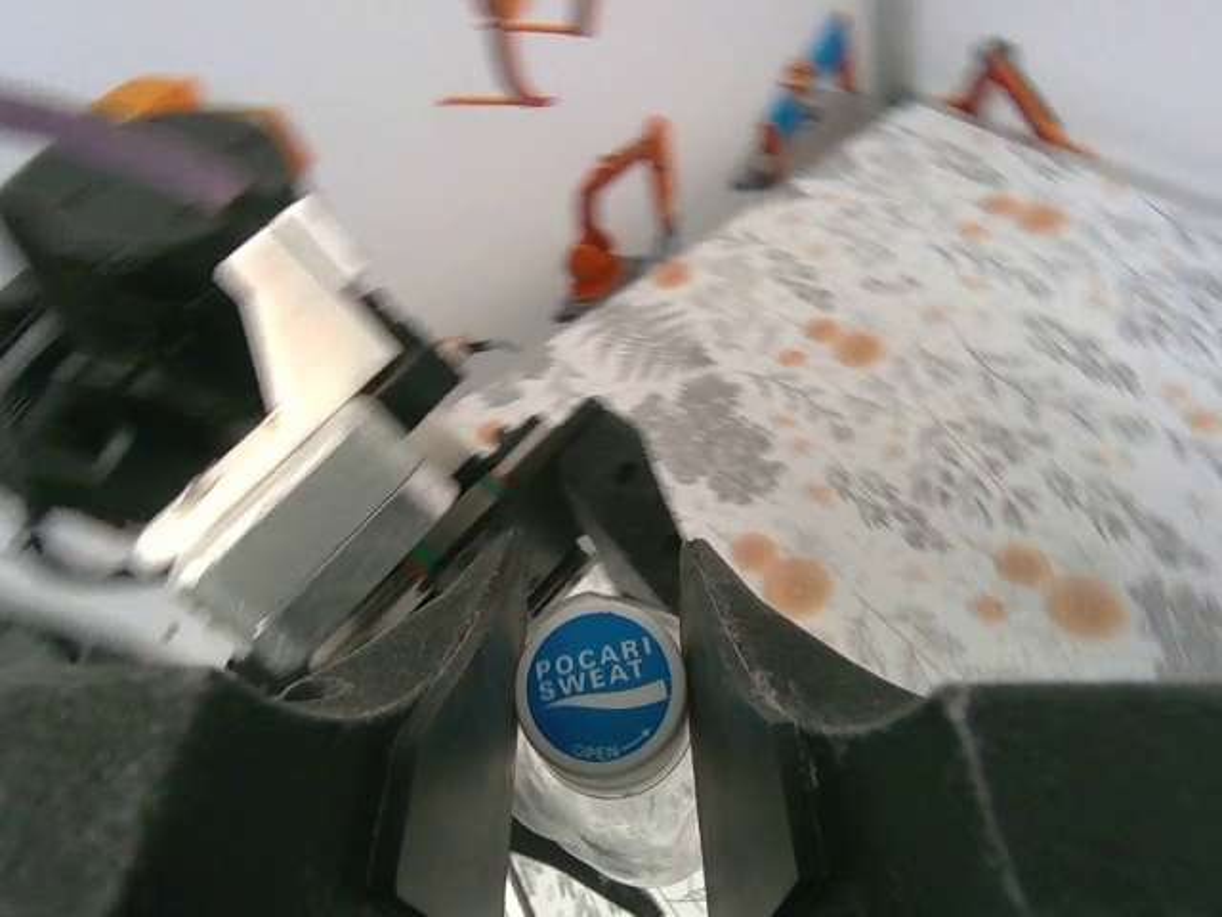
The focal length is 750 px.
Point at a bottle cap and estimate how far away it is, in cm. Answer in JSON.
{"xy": [600, 669], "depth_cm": 12.0}
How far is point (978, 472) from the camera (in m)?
0.525
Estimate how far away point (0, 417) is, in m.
0.202
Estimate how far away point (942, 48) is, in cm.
77.2
